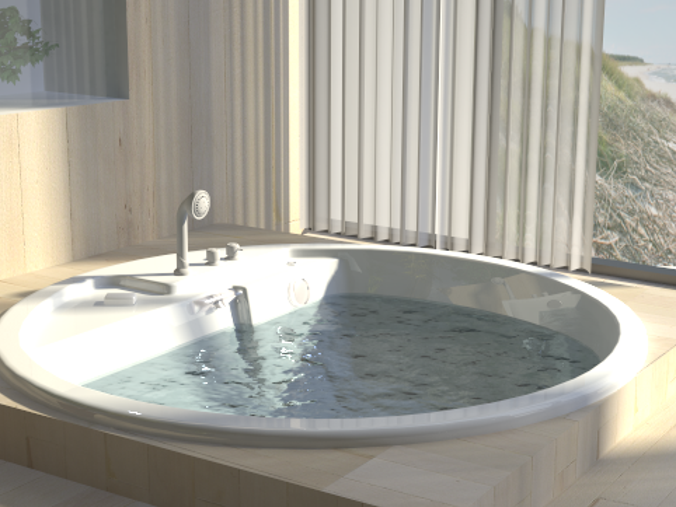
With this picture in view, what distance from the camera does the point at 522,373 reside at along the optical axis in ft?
10.2

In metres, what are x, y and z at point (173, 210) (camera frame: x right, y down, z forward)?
(-0.54, -0.14, 4.16)

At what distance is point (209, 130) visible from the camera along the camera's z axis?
426cm

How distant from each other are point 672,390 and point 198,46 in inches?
78.6

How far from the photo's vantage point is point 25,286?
3.52 meters

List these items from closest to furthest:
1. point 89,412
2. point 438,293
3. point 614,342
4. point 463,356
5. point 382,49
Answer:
point 89,412 → point 614,342 → point 463,356 → point 438,293 → point 382,49

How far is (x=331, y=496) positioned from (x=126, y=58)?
6.88 feet

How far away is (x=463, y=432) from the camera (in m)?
2.42

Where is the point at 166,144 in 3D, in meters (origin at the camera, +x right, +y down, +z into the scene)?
(-0.55, -0.35, 4.08)

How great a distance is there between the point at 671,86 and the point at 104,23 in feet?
34.6

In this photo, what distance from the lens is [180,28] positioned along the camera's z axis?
13.3 feet

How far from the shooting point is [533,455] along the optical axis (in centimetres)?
233

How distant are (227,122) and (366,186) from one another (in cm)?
56

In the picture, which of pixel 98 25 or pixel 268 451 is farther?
pixel 98 25

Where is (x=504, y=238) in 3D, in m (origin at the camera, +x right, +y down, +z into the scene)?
(0.57, -0.05, 4.20)

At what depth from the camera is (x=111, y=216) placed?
3923mm

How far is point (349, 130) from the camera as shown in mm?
4513

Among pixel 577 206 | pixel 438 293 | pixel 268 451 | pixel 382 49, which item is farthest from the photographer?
pixel 382 49

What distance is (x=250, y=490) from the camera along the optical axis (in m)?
2.28

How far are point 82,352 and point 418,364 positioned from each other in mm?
834

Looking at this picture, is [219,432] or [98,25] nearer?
[219,432]

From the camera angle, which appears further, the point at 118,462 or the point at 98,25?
the point at 98,25

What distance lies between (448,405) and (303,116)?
77.0 inches
